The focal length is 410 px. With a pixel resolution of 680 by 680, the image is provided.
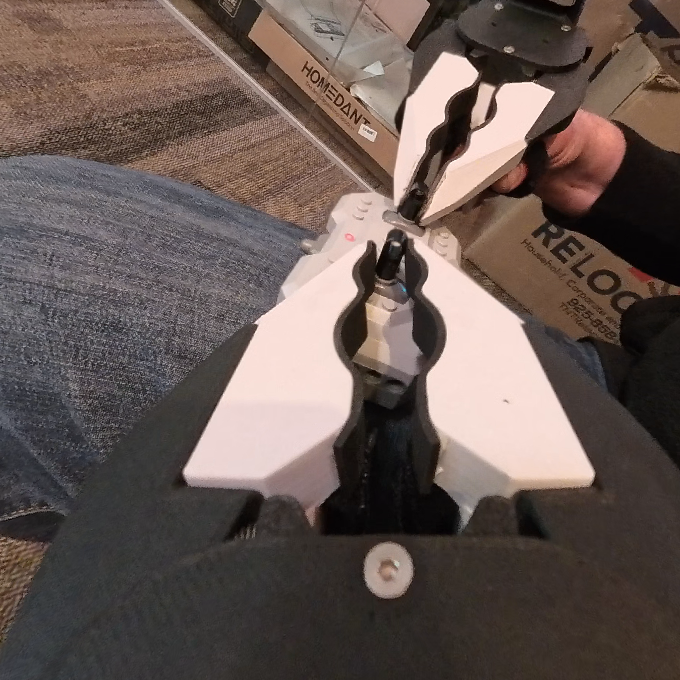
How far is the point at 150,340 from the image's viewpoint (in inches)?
6.09

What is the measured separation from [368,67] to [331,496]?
1424 mm

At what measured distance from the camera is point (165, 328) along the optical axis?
15.6 cm

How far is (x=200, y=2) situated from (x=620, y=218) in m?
1.685

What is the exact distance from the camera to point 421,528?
0.139m

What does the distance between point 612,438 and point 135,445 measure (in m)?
0.080

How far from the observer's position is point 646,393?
167mm

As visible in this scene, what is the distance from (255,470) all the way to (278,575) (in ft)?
0.060

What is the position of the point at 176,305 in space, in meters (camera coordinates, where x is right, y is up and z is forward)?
(-0.058, 0.015, 0.159)

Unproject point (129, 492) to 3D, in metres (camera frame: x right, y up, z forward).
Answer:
(-0.031, -0.022, 0.069)

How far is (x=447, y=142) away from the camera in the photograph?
0.190m

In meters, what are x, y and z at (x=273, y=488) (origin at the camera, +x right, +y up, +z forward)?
(-0.009, -0.022, 0.068)

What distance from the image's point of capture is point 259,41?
1.256m

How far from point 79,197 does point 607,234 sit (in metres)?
0.345

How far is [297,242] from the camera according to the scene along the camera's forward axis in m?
0.193

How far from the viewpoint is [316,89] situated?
4.093 feet

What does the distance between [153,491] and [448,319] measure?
0.212ft

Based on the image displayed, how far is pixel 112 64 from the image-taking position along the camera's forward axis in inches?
43.25
